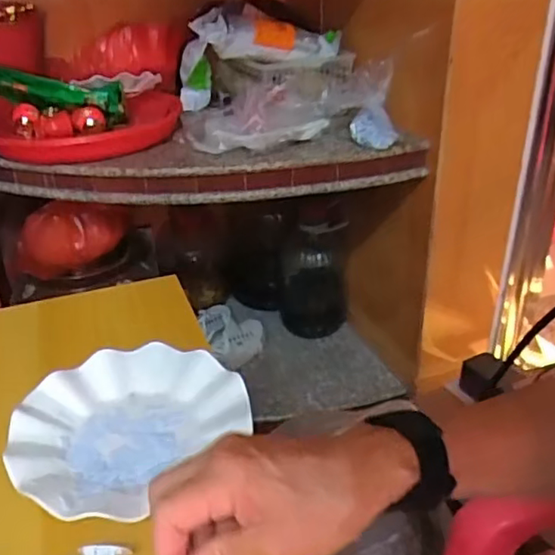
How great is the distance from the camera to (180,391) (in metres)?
0.52

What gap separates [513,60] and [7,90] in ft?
2.90

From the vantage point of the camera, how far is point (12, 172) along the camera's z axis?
103.0 cm

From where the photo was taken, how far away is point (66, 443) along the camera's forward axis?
46.9 centimetres

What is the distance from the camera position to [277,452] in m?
0.31

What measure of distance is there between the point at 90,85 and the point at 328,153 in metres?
0.45

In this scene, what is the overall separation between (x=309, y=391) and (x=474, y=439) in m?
0.92

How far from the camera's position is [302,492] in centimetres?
29.9

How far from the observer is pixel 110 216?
4.510 feet

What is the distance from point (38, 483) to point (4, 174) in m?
0.77

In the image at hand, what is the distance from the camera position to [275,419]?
1.20 m

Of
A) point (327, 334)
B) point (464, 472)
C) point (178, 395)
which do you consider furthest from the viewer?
point (327, 334)

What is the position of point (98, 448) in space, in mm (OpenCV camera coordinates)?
(-141, 135, 467)

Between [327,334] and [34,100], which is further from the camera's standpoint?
[327,334]

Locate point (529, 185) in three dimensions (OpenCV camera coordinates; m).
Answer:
(0.451, -0.165, 1.086)

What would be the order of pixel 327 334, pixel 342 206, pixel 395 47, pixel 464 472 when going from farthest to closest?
pixel 327 334 > pixel 342 206 > pixel 395 47 > pixel 464 472

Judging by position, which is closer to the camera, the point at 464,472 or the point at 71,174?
the point at 464,472

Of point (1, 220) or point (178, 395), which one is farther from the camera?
point (1, 220)

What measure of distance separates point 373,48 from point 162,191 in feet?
1.58

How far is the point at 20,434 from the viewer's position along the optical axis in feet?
1.50

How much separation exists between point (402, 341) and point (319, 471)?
965 mm

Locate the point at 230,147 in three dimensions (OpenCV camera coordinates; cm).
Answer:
(-7.5, -21.0, 95.9)

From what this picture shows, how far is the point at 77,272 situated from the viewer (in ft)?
3.74
